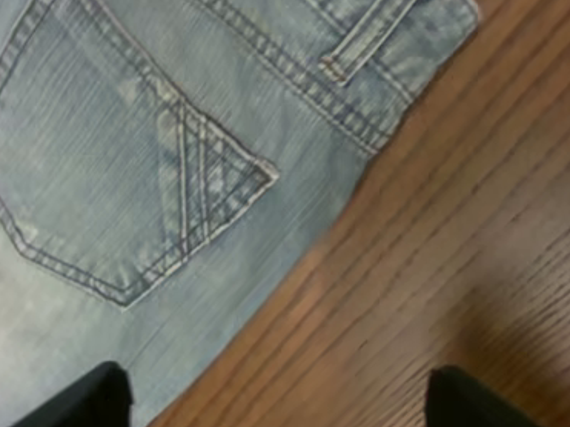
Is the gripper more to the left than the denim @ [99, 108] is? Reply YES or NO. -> NO
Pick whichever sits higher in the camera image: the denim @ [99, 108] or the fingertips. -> the denim @ [99, 108]
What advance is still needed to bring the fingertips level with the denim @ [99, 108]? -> roughly 6 inches
